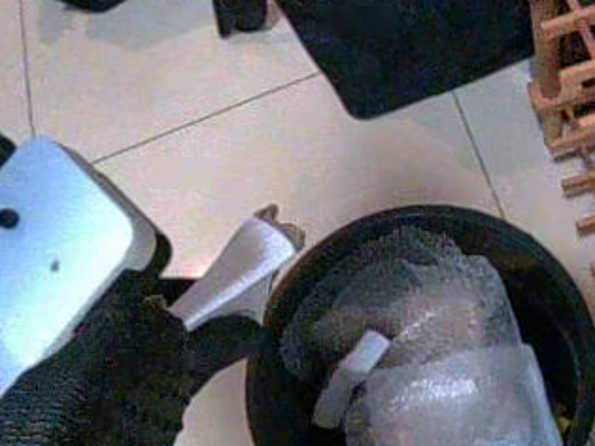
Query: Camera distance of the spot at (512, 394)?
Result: Close to 21.9 in.
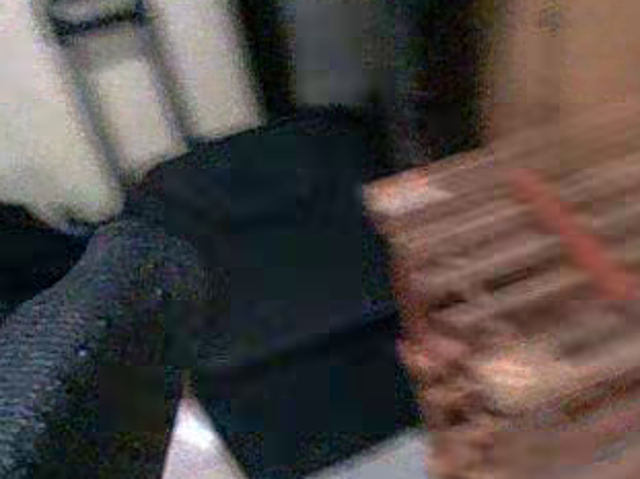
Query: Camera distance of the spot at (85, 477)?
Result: Close to 2.9 in.
